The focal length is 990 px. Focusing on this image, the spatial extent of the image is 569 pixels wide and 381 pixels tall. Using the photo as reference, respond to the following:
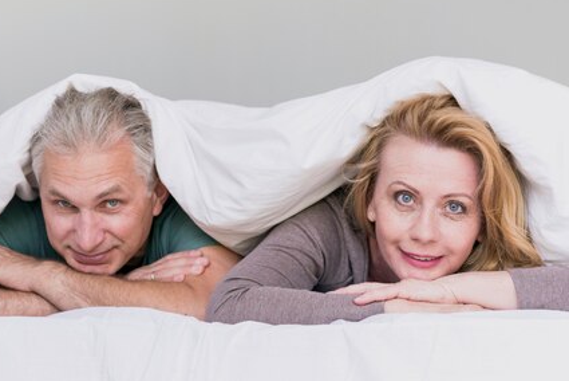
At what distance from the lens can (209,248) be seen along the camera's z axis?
1.79 metres

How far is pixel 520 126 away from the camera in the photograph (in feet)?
4.70

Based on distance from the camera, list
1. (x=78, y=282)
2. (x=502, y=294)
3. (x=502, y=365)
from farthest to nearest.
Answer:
(x=78, y=282) → (x=502, y=294) → (x=502, y=365)

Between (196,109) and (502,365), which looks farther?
(196,109)

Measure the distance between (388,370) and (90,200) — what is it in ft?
2.60

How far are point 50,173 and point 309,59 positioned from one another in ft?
8.75

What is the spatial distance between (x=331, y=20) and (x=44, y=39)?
1.40m

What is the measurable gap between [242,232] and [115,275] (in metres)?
0.31

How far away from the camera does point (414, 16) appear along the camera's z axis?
13.7 feet

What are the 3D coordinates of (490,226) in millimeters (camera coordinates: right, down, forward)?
(317, 55, 1532)

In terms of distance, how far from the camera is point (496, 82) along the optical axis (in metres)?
1.45

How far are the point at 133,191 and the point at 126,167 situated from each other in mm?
45

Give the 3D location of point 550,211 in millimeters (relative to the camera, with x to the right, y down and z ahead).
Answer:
(390, 31, 1465)

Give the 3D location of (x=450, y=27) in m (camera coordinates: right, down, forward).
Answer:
(0.68, -0.67, 4.12)

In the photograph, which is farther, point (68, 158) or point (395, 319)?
point (68, 158)

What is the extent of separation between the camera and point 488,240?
1568mm

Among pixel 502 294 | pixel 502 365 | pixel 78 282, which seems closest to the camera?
pixel 502 365

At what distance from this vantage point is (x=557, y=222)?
1.46 m

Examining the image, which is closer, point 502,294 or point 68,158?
point 502,294

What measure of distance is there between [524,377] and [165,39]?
3.58 meters

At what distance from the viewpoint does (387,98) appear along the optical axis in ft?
5.04

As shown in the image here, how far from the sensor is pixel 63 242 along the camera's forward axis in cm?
181

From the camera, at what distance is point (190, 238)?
183 centimetres
